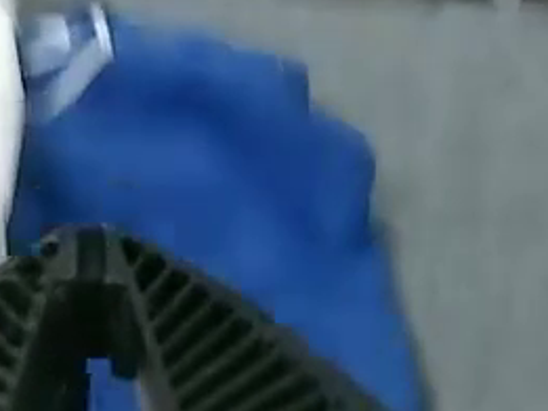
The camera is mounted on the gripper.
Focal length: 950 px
Query: Please estimate how far the blue shirt at pixel <217, 187> lies from pixel <185, 370>. (Unit: millimetres) No need to be exact. Digits only.
Result: 238
Query: How far is pixel <439, 47> from where the picture was taken, in millimetres? No need to be exact. Digits only.
Result: 460
Query: Would the blue shirt at pixel <217, 187> be more than 690 millimeters from the camera in this shot? (Y/N)
Result: N
